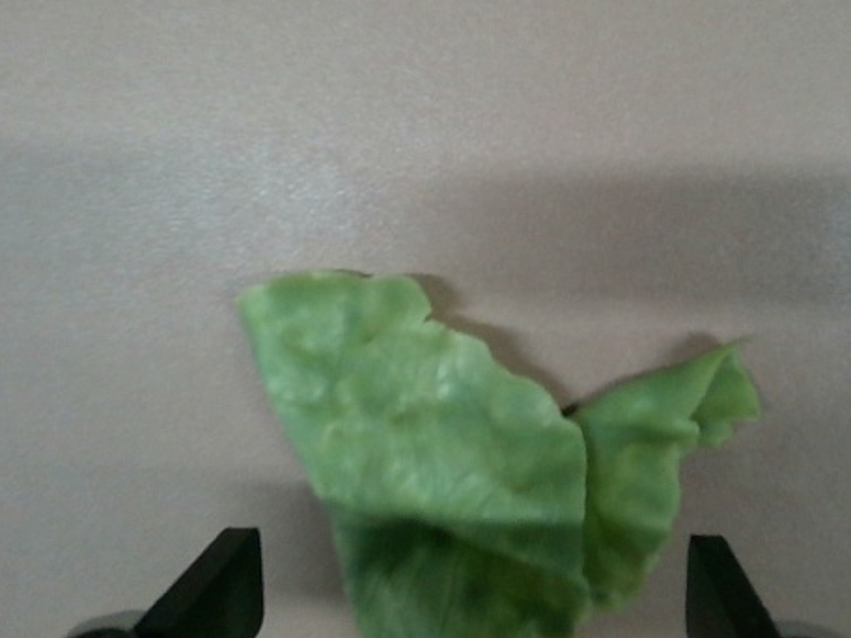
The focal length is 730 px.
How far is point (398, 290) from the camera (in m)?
0.17
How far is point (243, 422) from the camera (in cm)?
17.5
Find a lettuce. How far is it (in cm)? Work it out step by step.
Pixel: (491, 515)
Opposite edges: (334, 528), (746, 372)
Span in the image = √((746 - 334)² + (528 - 372)²) = 441 px
Actual span ≈ 10.2 cm
Depth = focal length × actual span / span in the image = 730 × 10.2 / 441 = 16.9 cm
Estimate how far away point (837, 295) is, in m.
0.17
